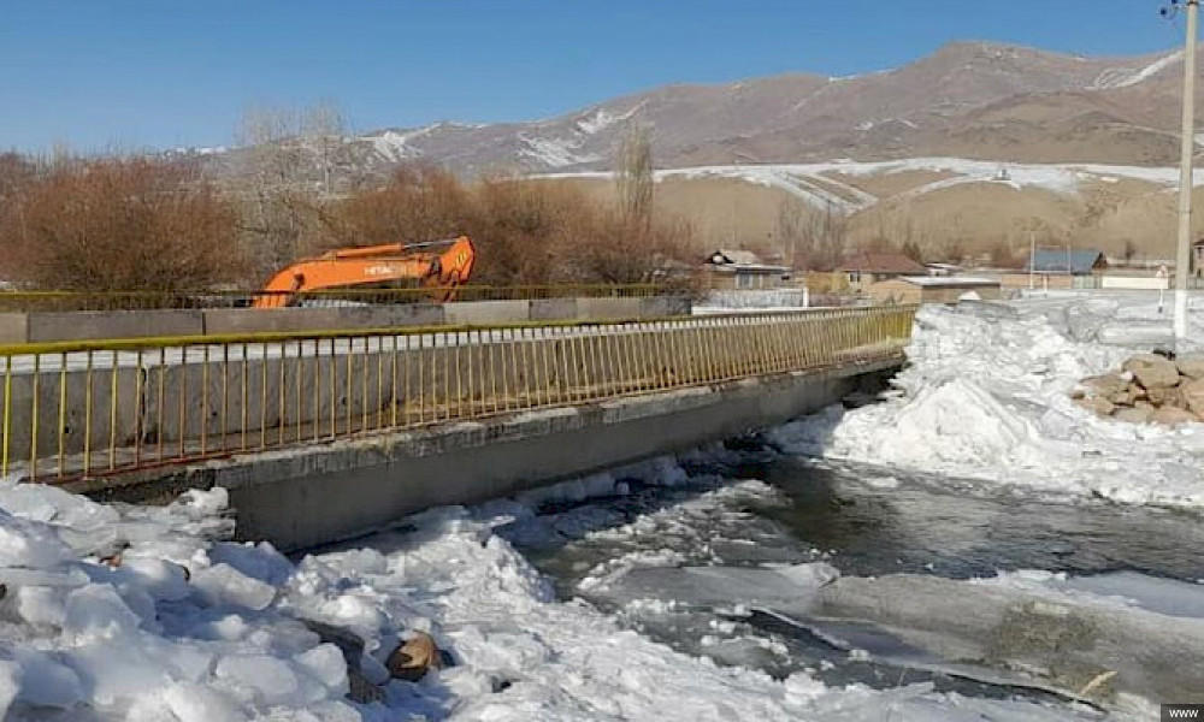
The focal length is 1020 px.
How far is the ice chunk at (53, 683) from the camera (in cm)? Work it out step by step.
Edge pixels: (18, 683), (82, 683)
True size: about 30.2 cm
Size in pixels = 82 - 18 = 64 px
Distance from the camera = focal length * true size / size in pixels = 1020 * 30.2 / 64 = 481.3 cm
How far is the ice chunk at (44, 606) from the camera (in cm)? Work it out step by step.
Edge pixels: (15, 606), (65, 606)
True size: about 25.3 cm
Size in pixels = 65 - 15 = 50 px
Distance from the camera = focal length * true size / size in pixels = 1020 * 25.3 / 50 = 516.1 cm
